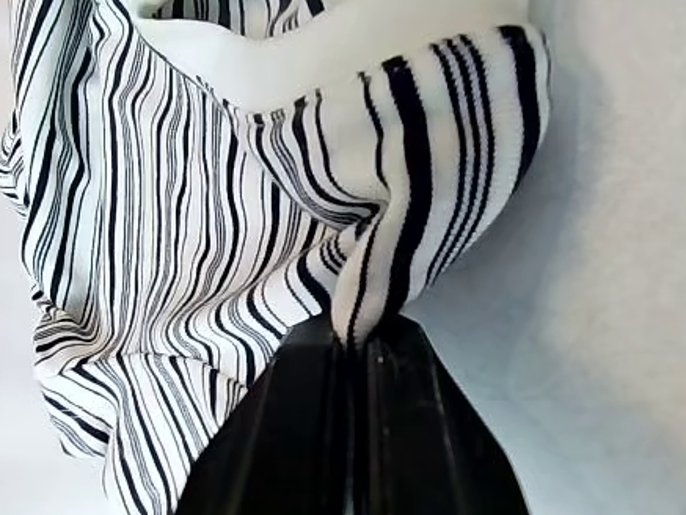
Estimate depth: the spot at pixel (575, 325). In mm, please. 79 millimeters
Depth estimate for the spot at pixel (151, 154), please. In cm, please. 20.2 centimeters
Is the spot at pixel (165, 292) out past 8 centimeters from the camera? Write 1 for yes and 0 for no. 1
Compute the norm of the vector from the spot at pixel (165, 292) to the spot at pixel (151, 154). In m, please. 0.060 meters
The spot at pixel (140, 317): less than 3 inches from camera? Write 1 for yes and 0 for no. 0
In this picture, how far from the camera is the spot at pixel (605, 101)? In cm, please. 8.0 centimeters
